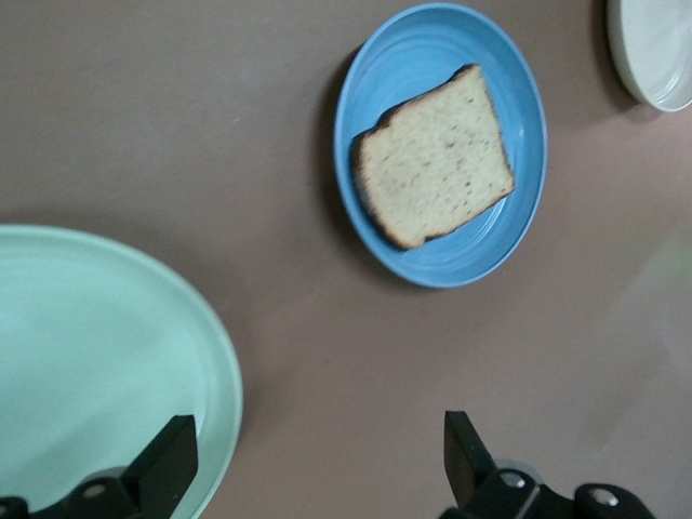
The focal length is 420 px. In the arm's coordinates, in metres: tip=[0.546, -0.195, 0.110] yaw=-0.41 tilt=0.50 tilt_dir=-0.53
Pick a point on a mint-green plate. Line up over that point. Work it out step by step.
Mint-green plate: pixel (114, 348)
Where the gripper would land: (245, 340)
Offset right in the image ~ -0.073 m
Offset up in the image ~ 0.011 m
Image right, in the arm's axes = (cos(yaw), sin(yaw)) = (cos(-0.41), sin(-0.41)) = (0.917, -0.399)
Image up, in the arm's axes = (-sin(yaw), cos(yaw)) = (0.399, 0.917)
Move = offset right * image right + offset up * image up = -0.073 * (0.917, -0.399) + 0.011 * (0.399, 0.917) = (-0.063, 0.039) m
Goal = tip + move = (0.546, -0.195) + (-0.063, 0.039) = (0.483, -0.156) m
Distance to move = sqrt((-0.063)**2 + 0.039**2) = 0.074 m
Already lined up (within 0.02 m)? 0.074 >= 0.02, so no
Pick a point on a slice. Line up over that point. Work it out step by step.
Slice: pixel (430, 167)
Where the gripper would land: (245, 340)
Offset right in the image ~ 0.135 m
Offset up in the image ~ 0.109 m
Image right, in the arm's axes = (cos(yaw), sin(yaw)) = (cos(-0.41), sin(-0.41)) = (0.917, -0.399)
Image up, in the arm's axes = (-sin(yaw), cos(yaw)) = (0.399, 0.917)
Move = offset right * image right + offset up * image up = 0.135 * (0.917, -0.399) + 0.109 * (0.399, 0.917) = (0.167, 0.046) m
Goal = tip + move = (0.546, -0.195) + (0.167, 0.046) = (0.713, -0.149) m
Distance to move = sqrt(0.167**2 + 0.046**2) = 0.173 m
Already lined up (within 0.02 m)? 0.173 >= 0.02, so no
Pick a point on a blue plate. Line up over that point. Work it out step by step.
Blue plate: pixel (414, 53)
Where the gripper would land: (245, 340)
Offset right in the image ~ 0.129 m
Offset up in the image ~ 0.188 m
Image right, in the arm's axes = (cos(yaw), sin(yaw)) = (cos(-0.41), sin(-0.41)) = (0.917, -0.399)
Image up, in the arm's axes = (-sin(yaw), cos(yaw)) = (0.399, 0.917)
Move = offset right * image right + offset up * image up = 0.129 * (0.917, -0.399) + 0.188 * (0.399, 0.917) = (0.193, 0.121) m
Goal = tip + move = (0.546, -0.195) + (0.193, 0.121) = (0.739, -0.074) m
Distance to move = sqrt(0.193**2 + 0.121**2) = 0.228 m
Already lined up (within 0.02 m)? 0.228 >= 0.02, so no
